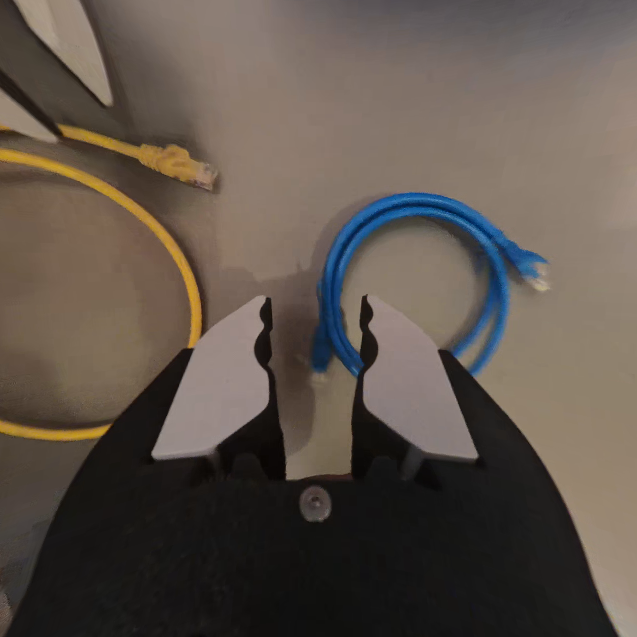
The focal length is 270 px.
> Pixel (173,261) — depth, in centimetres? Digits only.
16.4
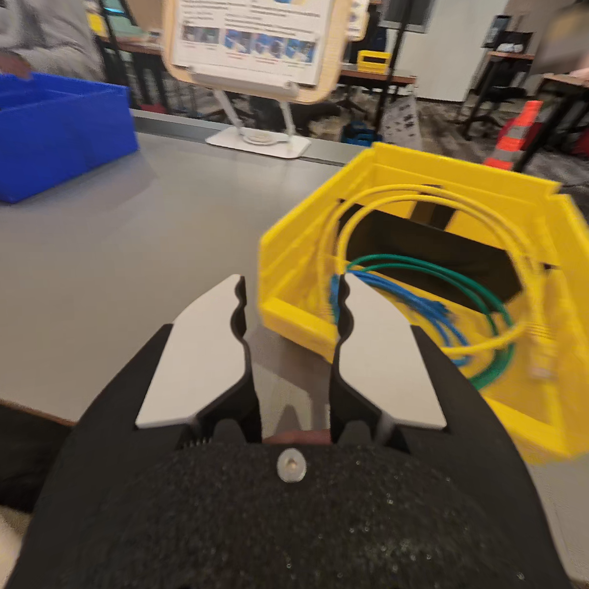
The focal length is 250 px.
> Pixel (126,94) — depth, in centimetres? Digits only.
45.6
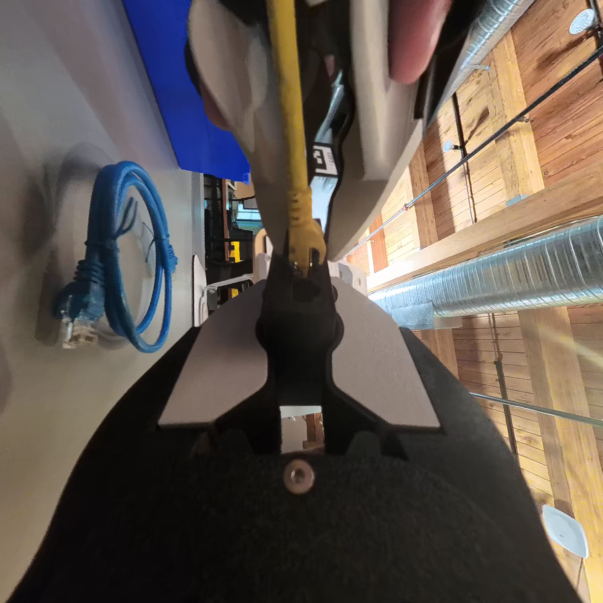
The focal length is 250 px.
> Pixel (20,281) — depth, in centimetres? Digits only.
9.4
